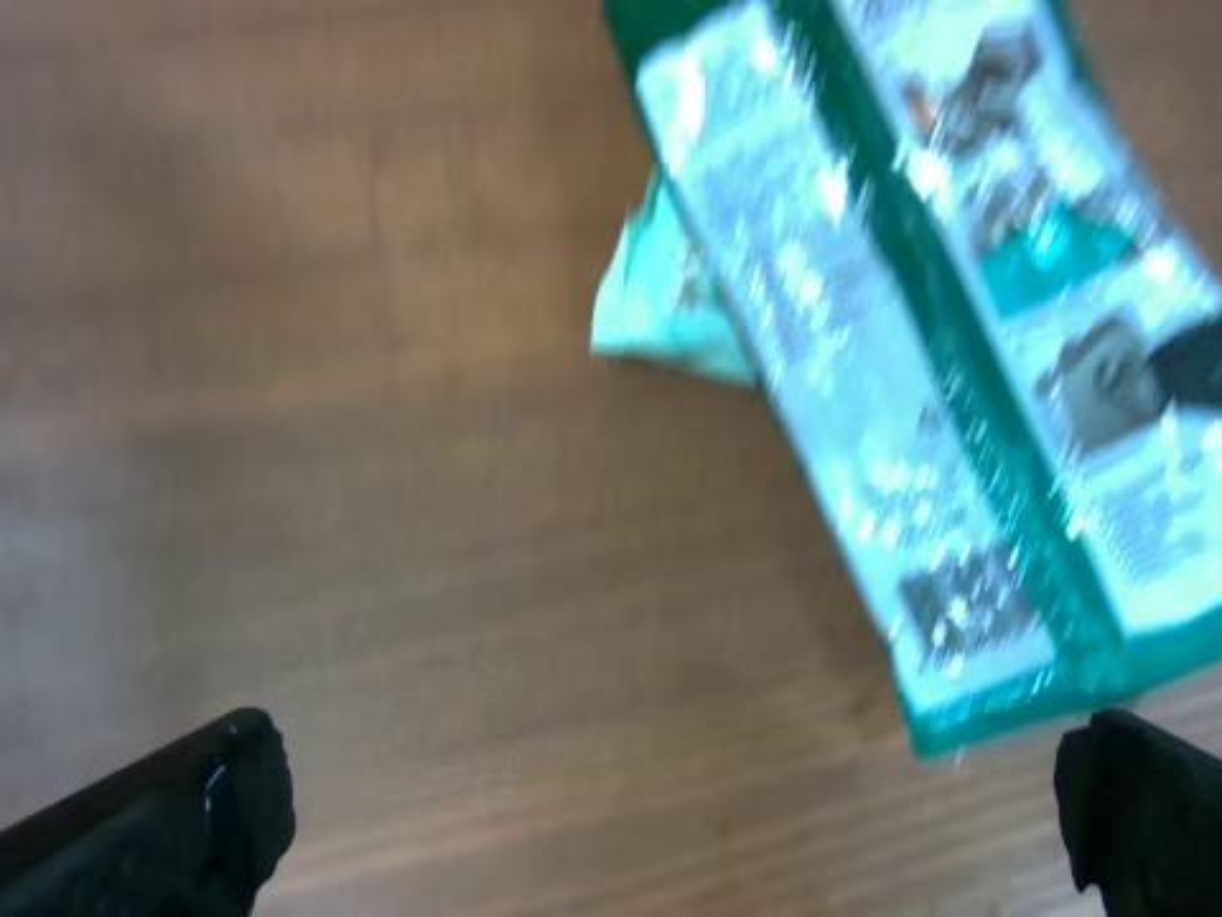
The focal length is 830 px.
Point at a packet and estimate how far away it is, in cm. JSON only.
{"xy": [1083, 533], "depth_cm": 24.1}
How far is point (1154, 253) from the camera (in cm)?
23.0
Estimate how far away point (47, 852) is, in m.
0.062
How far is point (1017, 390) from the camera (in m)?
0.241
